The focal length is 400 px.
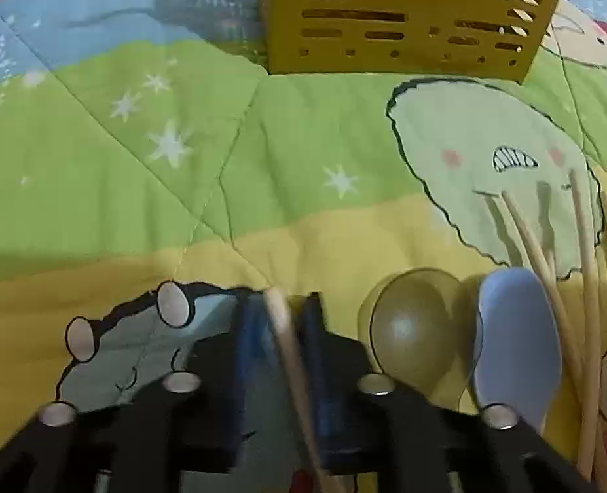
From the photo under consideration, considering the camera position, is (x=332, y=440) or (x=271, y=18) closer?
(x=332, y=440)

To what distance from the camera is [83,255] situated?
12.7 centimetres

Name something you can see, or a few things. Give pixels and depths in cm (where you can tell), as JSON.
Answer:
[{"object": "quilt", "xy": [16, 184], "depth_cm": 13.6}, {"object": "chopstick", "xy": [303, 416]}]

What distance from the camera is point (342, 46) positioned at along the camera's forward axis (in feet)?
0.560

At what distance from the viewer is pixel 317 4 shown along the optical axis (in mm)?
149

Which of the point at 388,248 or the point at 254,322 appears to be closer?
the point at 254,322

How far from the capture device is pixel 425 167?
154 mm

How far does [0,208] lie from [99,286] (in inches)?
2.39

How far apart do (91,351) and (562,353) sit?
0.542 feet

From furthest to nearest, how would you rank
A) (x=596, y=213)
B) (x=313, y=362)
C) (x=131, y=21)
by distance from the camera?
1. (x=131, y=21)
2. (x=596, y=213)
3. (x=313, y=362)

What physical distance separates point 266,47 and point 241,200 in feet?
0.269

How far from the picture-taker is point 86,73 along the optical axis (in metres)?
0.166

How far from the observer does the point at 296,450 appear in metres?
0.106

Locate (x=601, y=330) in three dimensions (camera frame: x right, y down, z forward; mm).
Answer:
(124, 38, 132)

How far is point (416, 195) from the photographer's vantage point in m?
0.148

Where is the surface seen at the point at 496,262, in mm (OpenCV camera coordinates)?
(72, 7, 140)

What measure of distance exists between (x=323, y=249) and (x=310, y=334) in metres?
0.040

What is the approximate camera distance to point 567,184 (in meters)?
0.163
